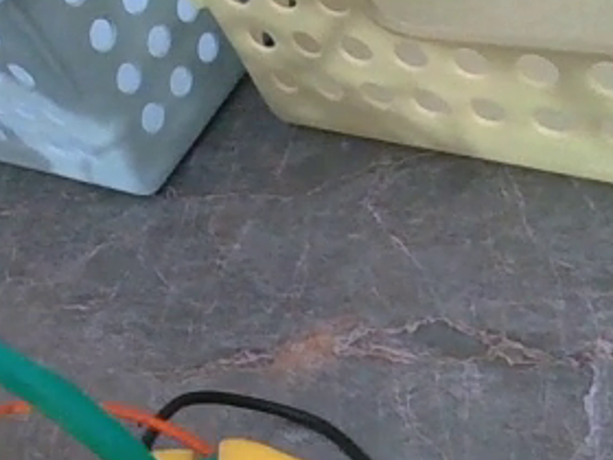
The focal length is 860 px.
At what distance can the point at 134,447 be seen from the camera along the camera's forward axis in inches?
2.71

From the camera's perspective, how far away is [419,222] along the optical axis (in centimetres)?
21.3

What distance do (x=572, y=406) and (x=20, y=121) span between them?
16.7cm

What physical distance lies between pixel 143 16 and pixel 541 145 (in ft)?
0.349

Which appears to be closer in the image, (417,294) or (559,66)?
(559,66)

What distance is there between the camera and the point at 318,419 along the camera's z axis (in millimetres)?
188

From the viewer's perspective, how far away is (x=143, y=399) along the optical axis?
0.208 meters

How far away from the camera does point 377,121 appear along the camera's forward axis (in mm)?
225

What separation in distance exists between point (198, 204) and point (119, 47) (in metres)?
0.051

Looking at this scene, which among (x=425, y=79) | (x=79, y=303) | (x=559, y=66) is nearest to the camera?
(x=559, y=66)

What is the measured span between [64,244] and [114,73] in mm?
61

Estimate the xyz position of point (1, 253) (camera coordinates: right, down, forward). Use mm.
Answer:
(-96, 7, 262)

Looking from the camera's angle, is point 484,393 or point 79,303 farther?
point 79,303

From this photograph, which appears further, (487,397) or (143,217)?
(143,217)

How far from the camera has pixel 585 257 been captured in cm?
19.1

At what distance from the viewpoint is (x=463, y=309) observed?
193 millimetres

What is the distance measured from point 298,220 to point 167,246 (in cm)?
3.9

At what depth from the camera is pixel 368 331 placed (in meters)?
0.198

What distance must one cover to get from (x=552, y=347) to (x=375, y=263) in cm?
4.6

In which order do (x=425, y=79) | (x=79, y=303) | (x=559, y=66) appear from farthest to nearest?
(x=79, y=303) > (x=425, y=79) > (x=559, y=66)

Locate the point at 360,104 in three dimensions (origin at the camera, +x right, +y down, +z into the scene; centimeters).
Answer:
(1.3, -3.3, 22.1)

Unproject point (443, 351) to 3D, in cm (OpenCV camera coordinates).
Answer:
(2.8, 2.5, 18.9)

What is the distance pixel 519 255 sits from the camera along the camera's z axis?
19.7cm
